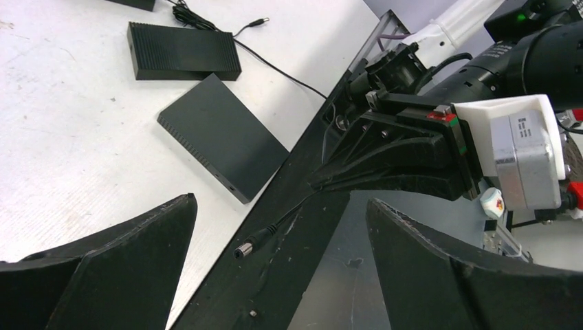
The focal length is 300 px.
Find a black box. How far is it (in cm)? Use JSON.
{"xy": [207, 119], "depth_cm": 38.8}
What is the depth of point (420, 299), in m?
0.086
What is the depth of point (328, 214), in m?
0.480
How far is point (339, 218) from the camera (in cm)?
49.0
